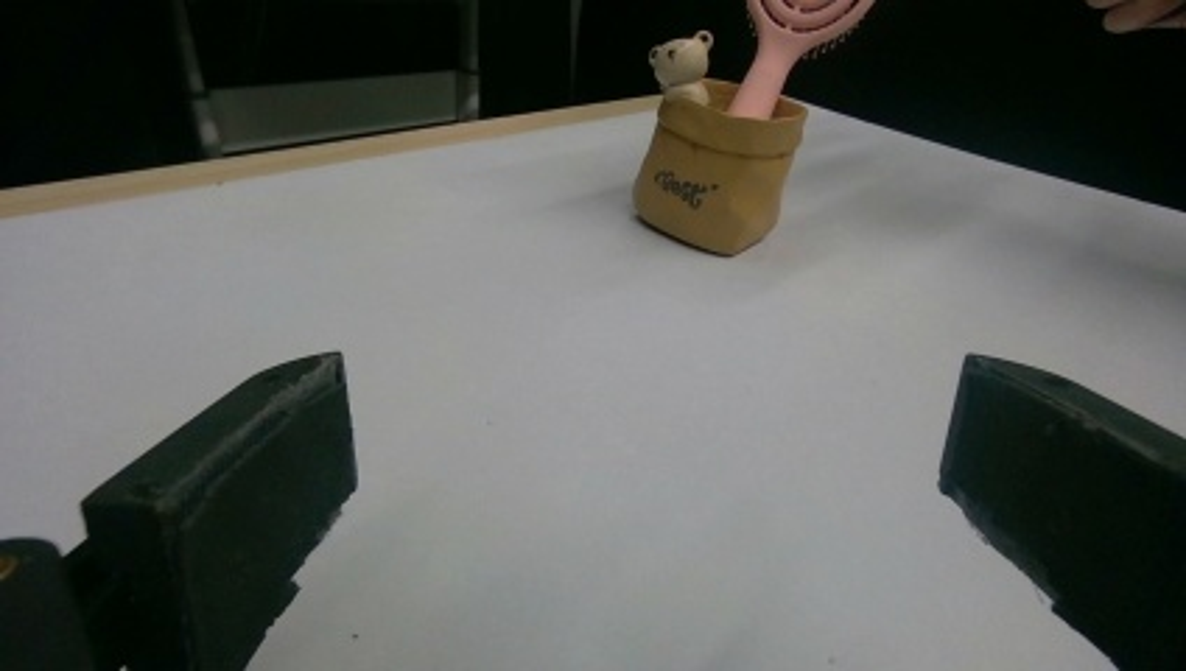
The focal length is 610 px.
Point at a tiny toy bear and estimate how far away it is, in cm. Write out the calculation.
Position in the image: (678, 57)
Edges: (649, 62), (705, 67)
Size in pixels = √((705 - 649)² + (67 - 62)²) = 56 px
True size ≈ 2.9 cm
Distance = focal length × true size / size in pixels = 610 × 2.9 / 56 = 31.6 cm
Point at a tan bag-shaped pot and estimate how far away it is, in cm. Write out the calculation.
Position in the image: (714, 171)
Edges: (651, 147), (780, 184)
Size in pixels = √((780 - 651)² + (184 - 147)²) = 134 px
True size ≈ 7.2 cm
Distance = focal length × true size / size in pixels = 610 × 7.2 / 134 = 32.8 cm
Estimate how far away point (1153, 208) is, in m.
0.51
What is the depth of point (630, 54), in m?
1.59
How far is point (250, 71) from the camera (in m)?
1.48
